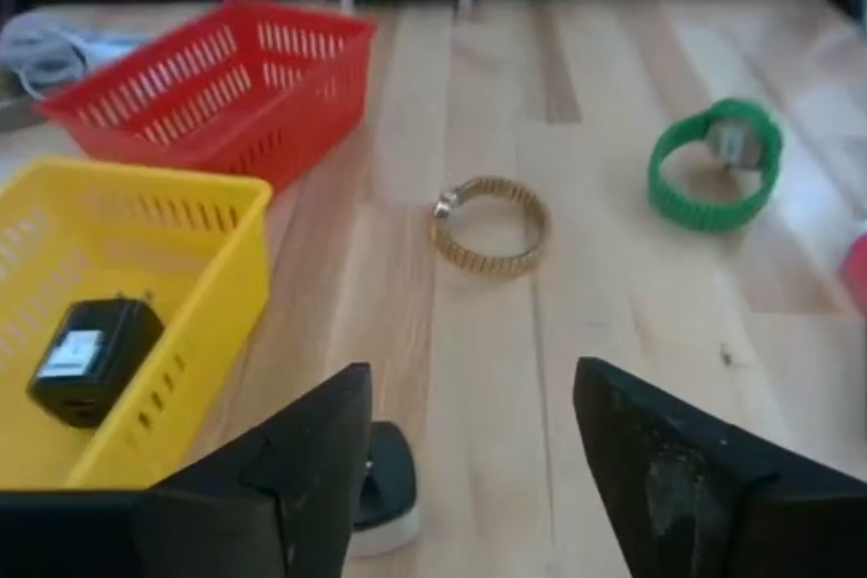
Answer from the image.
**Question:** Side of the black charger located at (92,357) with respect to the end effector: left or right?
**Answer:** left

**Question:** Robot, how far forward along the gripper's axis is the black charger located at (92,357) from your fingertips? Give it in millimeters. No need to be exact. Spell it out.
**Answer:** sixty-three millimetres

